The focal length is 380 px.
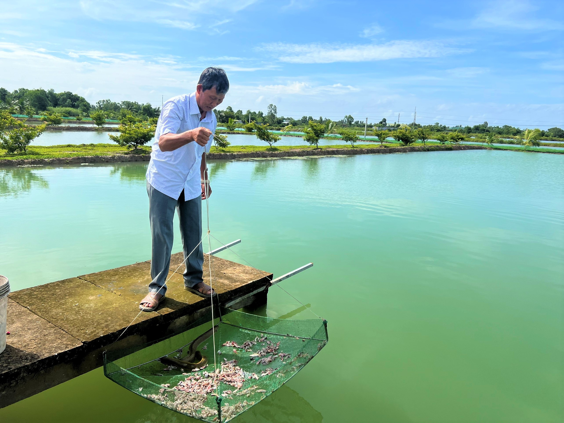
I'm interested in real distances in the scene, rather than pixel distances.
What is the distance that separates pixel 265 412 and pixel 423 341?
4.84ft

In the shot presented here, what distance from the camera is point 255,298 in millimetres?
3314

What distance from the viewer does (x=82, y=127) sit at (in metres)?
33.4

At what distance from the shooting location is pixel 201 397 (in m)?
1.86

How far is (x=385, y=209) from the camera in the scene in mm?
7688

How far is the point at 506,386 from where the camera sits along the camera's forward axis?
253 cm

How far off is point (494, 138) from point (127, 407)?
49.2m

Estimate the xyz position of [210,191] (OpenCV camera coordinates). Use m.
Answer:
(-0.54, -0.15, 2.89)

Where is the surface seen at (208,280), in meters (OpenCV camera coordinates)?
(-0.59, 0.55, 3.04)

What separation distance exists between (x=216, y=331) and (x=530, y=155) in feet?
103

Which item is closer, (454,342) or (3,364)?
(3,364)

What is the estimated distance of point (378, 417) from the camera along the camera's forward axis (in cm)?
222

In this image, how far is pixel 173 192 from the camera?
2.38 m

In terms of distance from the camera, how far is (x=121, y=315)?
2.34 m

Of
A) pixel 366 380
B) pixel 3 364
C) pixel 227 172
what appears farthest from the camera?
pixel 227 172

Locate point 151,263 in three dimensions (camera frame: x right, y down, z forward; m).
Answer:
(-0.83, 0.34, 2.46)

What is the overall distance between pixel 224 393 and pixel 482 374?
1.81 m

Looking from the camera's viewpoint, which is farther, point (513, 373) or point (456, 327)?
point (456, 327)

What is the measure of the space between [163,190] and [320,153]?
19059 mm

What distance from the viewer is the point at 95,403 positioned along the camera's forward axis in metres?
2.23

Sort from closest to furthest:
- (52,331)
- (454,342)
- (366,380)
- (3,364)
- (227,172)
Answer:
(3,364) → (52,331) → (366,380) → (454,342) → (227,172)

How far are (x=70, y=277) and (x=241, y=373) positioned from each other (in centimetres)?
208
